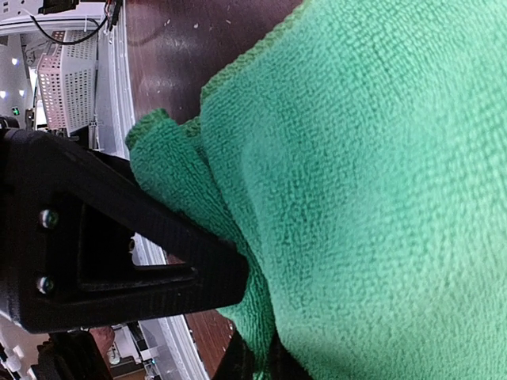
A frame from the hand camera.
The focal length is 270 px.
Aim at the green towel at (342,152) image vertical direction: Up
side offset the green towel at (342,152): 19 millimeters right
the green towel at (342,152) z distance from camera: 62 millimeters
